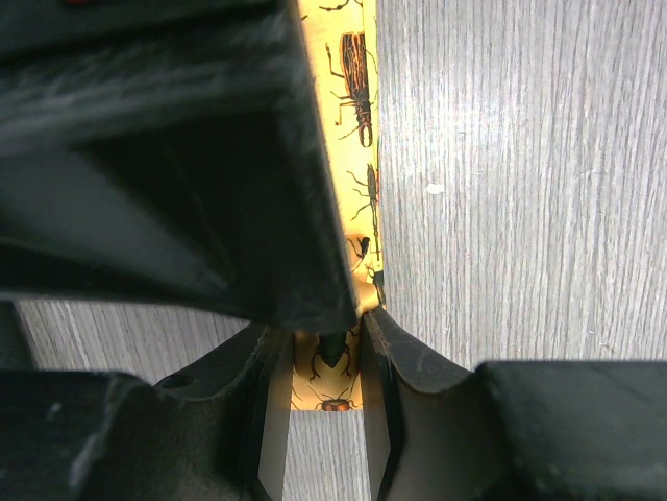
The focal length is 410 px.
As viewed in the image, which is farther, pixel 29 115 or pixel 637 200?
pixel 637 200

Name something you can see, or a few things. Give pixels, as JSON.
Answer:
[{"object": "tie", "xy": [354, 125]}]

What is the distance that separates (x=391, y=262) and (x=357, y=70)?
0.228ft

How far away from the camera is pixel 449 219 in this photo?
15.2 centimetres

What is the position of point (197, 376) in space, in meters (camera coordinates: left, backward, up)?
(0.025, -0.074, -0.022)

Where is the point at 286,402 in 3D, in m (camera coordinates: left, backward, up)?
(0.013, -0.110, -0.040)

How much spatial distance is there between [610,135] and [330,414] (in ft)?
0.502

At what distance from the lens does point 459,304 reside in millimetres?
162

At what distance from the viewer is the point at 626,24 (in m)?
0.134

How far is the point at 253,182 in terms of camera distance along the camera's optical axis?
0.045 m

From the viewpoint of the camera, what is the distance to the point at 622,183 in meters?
0.150

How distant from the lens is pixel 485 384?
0.116 ft

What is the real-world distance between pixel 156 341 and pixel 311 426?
0.074m

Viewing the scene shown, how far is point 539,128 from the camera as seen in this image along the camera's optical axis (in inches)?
5.64

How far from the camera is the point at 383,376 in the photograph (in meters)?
0.076

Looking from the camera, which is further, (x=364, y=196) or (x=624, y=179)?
(x=624, y=179)

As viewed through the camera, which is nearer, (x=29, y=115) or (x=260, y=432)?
(x=29, y=115)

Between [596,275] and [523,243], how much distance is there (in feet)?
0.113
